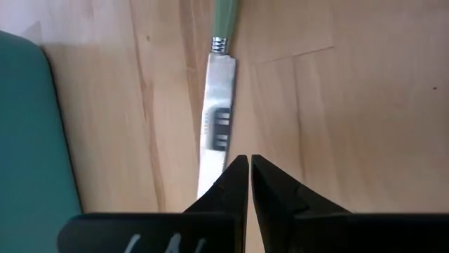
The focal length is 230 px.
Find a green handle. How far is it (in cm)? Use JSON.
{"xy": [225, 24], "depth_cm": 14.1}
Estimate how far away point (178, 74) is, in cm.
16.5
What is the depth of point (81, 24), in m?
0.21
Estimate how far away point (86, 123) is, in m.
0.23
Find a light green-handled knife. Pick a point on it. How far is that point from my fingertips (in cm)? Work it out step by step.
Where the fingertips would meet: at (247, 168), depth ≈ 11.0 cm
Light green-handled knife: at (220, 74), depth ≈ 14.5 cm
Ahead = object depth − fingertip depth = 14.5 − 11.0 = 3.5 cm
Right of the fingertips ≈ -1.4 cm
Down from the fingertips ≈ -5.4 cm
Total distance = √(ahead² + right² + down²) = √(3.5² + (-1.4)² + (-5.4)²) = 6.6 cm
